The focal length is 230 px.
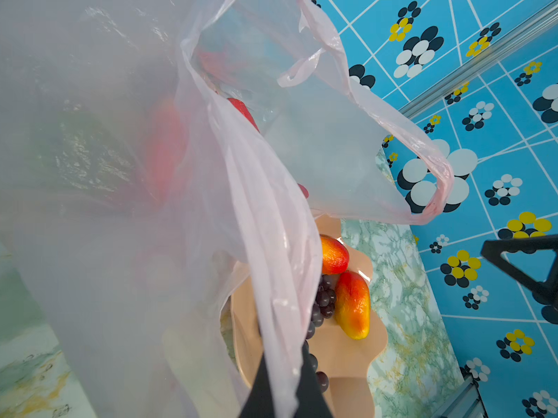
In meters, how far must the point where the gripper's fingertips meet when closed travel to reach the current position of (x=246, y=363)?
0.156

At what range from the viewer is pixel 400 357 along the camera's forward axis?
1.489ft

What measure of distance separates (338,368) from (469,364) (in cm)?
54.5

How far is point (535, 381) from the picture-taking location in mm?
532

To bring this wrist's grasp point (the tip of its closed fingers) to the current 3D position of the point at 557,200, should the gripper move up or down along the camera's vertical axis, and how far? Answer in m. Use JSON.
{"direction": "up", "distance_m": 0.062}

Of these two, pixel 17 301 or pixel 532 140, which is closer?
pixel 17 301

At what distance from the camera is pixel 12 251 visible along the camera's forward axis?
19.1 cm

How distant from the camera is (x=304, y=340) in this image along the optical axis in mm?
78

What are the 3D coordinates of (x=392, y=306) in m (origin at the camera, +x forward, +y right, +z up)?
(0.497, 0.238, -0.190)

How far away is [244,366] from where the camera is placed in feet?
0.710

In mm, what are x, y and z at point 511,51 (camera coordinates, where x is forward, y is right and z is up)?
(601, 638, 405)

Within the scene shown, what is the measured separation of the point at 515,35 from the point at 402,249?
2.010ft

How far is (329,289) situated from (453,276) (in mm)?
534

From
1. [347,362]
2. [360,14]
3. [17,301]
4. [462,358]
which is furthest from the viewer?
[462,358]

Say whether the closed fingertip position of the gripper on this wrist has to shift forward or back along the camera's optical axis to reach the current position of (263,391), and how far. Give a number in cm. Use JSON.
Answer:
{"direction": "back", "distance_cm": 3.5}

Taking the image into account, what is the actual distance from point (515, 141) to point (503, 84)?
0.162 meters

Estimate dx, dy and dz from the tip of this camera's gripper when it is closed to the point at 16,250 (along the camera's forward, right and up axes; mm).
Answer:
(95, -208, 15)

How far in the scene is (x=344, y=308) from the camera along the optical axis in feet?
1.078

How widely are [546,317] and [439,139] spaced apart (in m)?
0.487

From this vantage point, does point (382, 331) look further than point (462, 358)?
No

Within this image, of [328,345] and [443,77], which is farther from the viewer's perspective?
[443,77]

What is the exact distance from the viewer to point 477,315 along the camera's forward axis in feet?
2.026

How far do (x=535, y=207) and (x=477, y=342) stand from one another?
349mm

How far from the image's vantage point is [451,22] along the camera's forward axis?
1.802 ft

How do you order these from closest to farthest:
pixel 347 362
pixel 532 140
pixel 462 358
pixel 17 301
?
pixel 17 301 < pixel 347 362 < pixel 532 140 < pixel 462 358

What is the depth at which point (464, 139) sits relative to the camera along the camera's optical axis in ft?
2.203

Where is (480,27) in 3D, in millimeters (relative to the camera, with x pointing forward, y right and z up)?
(566, 523, 441)
